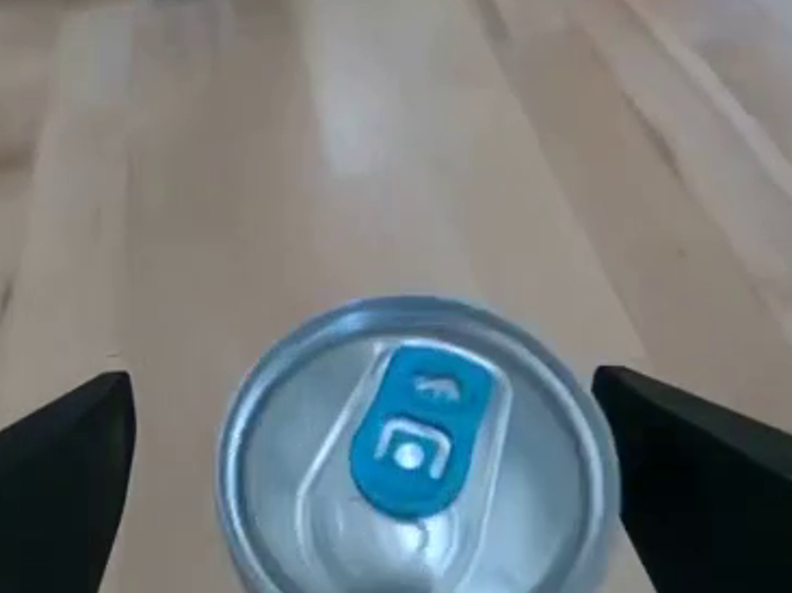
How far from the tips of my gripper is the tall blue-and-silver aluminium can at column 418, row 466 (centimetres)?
The fingertips are 2.2 centimetres from the tall blue-and-silver aluminium can at column 418, row 466.
